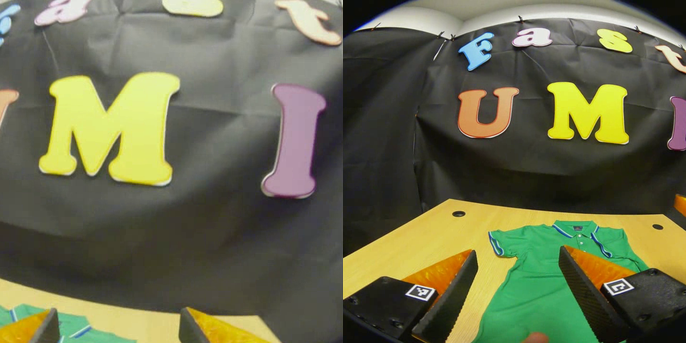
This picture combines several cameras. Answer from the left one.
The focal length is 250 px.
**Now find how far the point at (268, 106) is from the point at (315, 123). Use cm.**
I get 12.8 centimetres.

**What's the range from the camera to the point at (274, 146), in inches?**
Roughly 21.1 inches from the viewpoint.

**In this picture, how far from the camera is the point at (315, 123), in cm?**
About 52.2 centimetres.

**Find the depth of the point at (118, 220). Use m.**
Somewhere near 0.552 metres.

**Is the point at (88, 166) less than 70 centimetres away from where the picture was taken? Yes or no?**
Yes.

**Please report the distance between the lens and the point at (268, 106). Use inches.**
21.6 inches or so.

